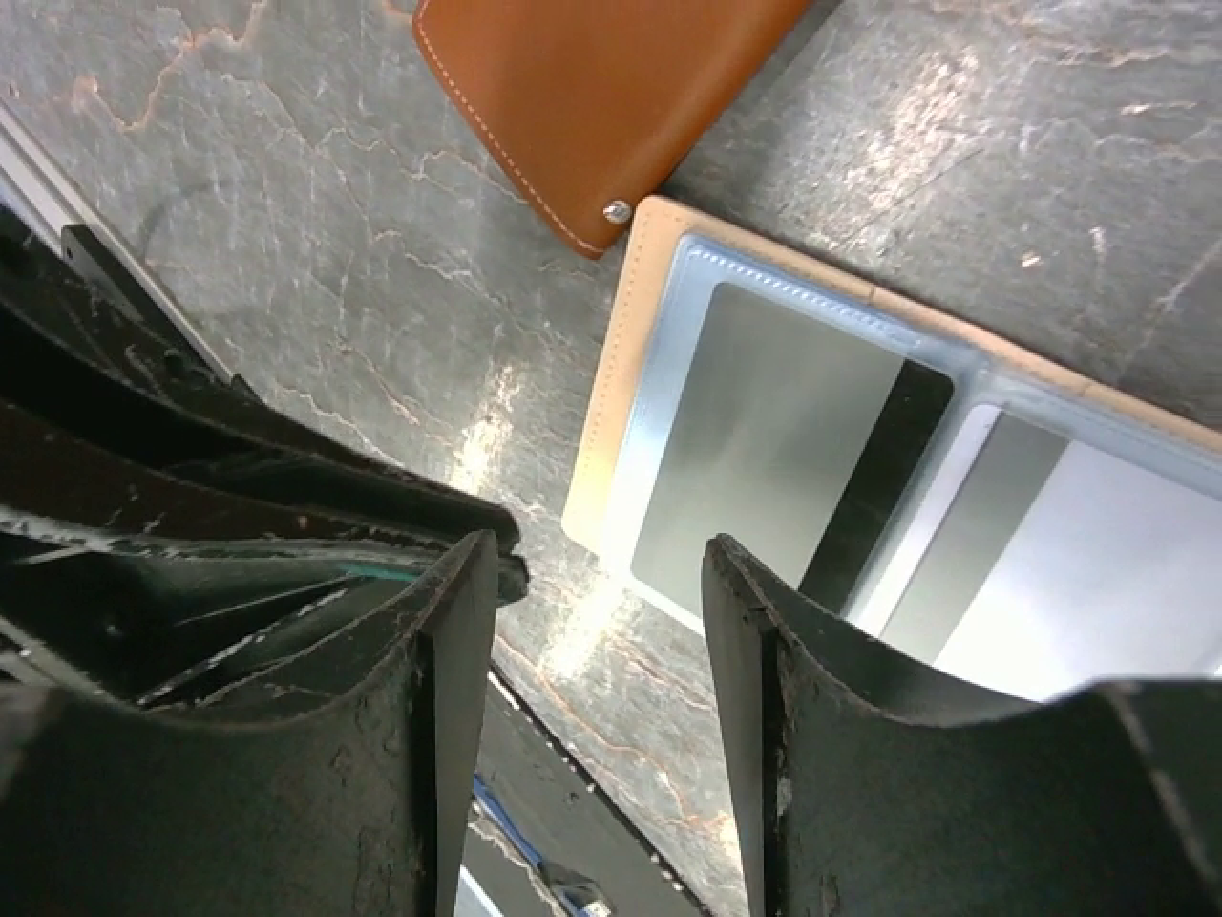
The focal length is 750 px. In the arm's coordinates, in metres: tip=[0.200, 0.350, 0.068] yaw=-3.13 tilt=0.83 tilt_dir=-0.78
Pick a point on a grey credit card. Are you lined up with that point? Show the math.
Grey credit card: at (774, 430)
Going straight down, the gripper lands at: (716, 480)
Error right in the picture ≈ 0.015 m
Error up in the picture ≈ 0.016 m
Picture right, in the arm's axes = (cos(yaw), sin(yaw)) = (cos(-3.13), sin(-3.13)) = (-1.000, -0.012)
Picture up, in the arm's axes = (-sin(yaw), cos(yaw)) = (0.012, -1.000)
Move = error right × picture right + error up × picture up = 0.015 × (-1.000, -0.012) + 0.016 × (0.012, -1.000) = (-0.015, -0.016) m
Goal = tip + move = (0.200, 0.350) + (-0.015, -0.016) = (0.185, 0.334) m
Distance to move = √((-0.015)² + (-0.016)²) = 0.022 m
Lined up (within 0.02 m)? 0.022 ≥ 0.02, so no
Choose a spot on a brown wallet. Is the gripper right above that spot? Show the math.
Brown wallet: at (575, 79)
Going straight down, the gripper lands at: (716, 480)
Error right in the picture ≈ -0.034 m
Error up in the picture ≈ 0.091 m
Picture right, in the arm's axes = (cos(yaw), sin(yaw)) = (cos(-3.13), sin(-3.13)) = (-1.000, -0.012)
Picture up, in the arm's axes = (-sin(yaw), cos(yaw)) = (0.012, -1.000)
Move = error right × picture right + error up × picture up = -0.034 × (-1.000, -0.012) + 0.091 × (0.012, -1.000) = (0.035, -0.091) m
Goal = tip + move = (0.200, 0.350) + (0.035, -0.091) = (0.235, 0.259) m
Distance to move = √(0.035² + (-0.091)²) = 0.097 m
Lined up (within 0.02 m)? 0.097 ≥ 0.02, so no
